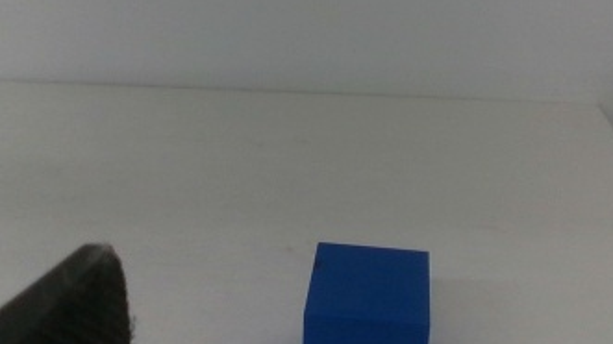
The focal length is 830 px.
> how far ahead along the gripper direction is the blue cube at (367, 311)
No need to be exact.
18 centimeters more.
